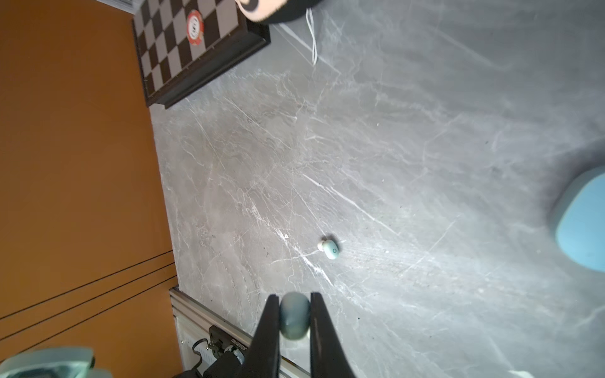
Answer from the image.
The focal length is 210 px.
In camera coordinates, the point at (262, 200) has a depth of 13 inches.
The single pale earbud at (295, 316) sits 3 inches from the camera.
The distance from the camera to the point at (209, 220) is 17 inches.
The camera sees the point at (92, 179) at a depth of 19 inches.
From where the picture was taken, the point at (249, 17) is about 9 inches away.
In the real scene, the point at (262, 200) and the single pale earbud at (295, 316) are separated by 10 inches, point to point.
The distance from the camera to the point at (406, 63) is 7 inches.
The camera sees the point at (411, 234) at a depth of 8 inches.
